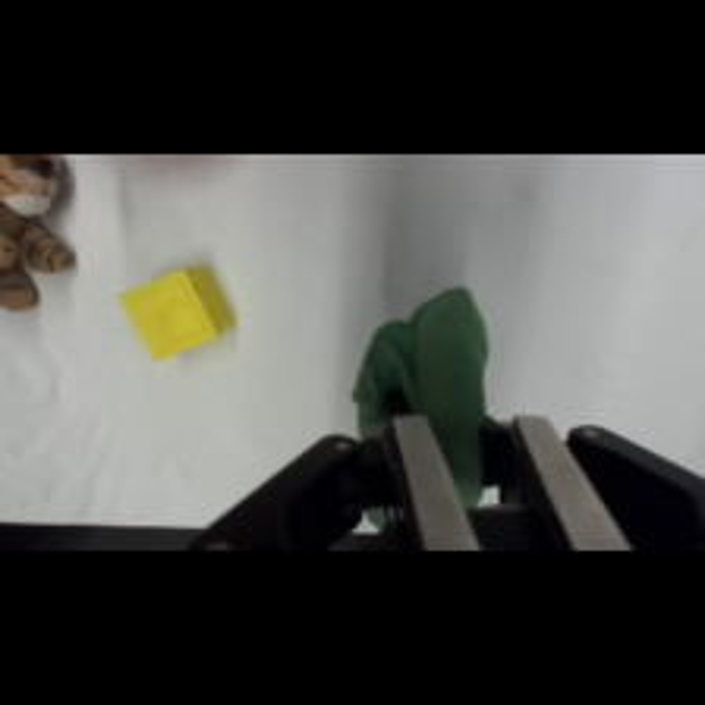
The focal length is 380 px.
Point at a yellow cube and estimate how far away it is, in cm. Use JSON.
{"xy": [187, 310], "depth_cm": 28.9}
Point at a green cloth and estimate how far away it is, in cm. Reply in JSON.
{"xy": [435, 363], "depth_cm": 13.1}
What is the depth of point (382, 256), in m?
0.33
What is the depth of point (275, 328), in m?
0.34
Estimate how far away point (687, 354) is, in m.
0.36
